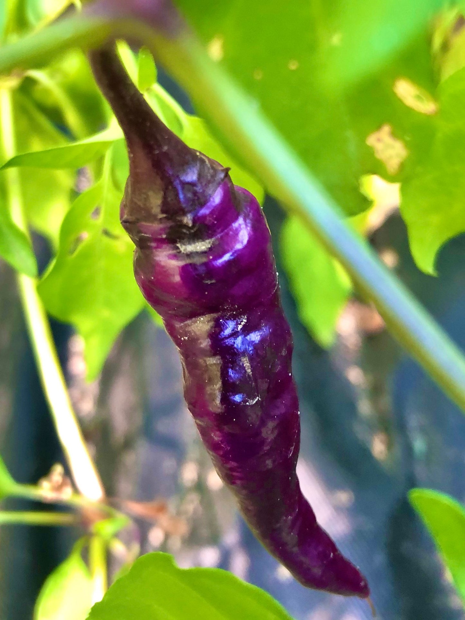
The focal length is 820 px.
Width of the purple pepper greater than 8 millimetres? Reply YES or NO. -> YES
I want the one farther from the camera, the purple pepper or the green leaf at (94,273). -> the green leaf
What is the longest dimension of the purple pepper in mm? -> 98 millimetres
